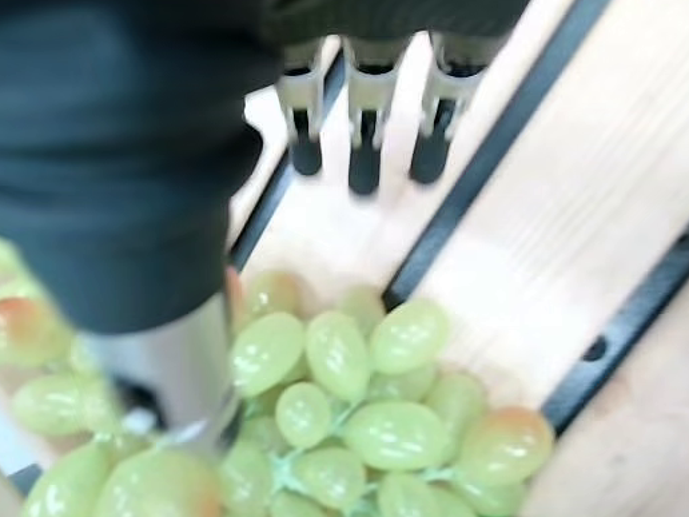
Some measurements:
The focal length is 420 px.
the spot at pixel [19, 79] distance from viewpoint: 3.7cm
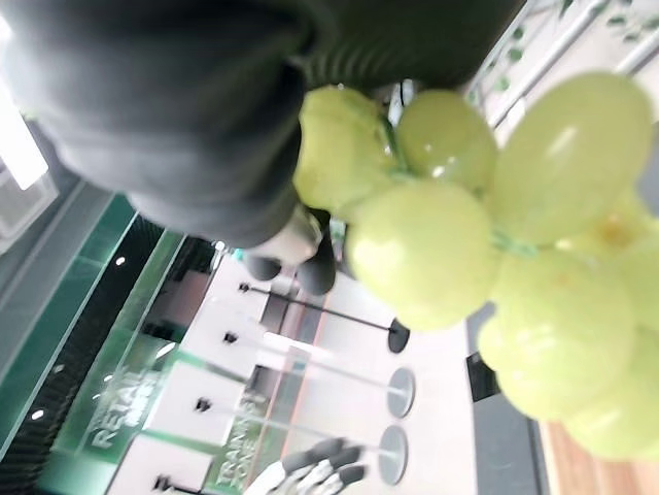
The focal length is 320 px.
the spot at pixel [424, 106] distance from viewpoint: 9.6cm
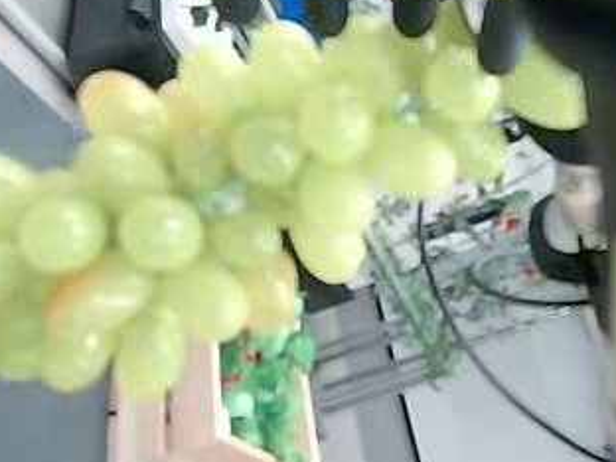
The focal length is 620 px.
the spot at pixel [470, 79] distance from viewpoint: 15.3cm
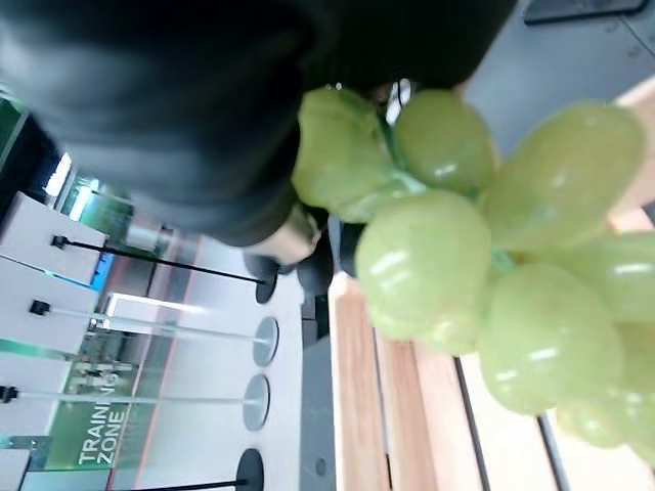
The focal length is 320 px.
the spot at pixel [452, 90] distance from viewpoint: 8.7cm
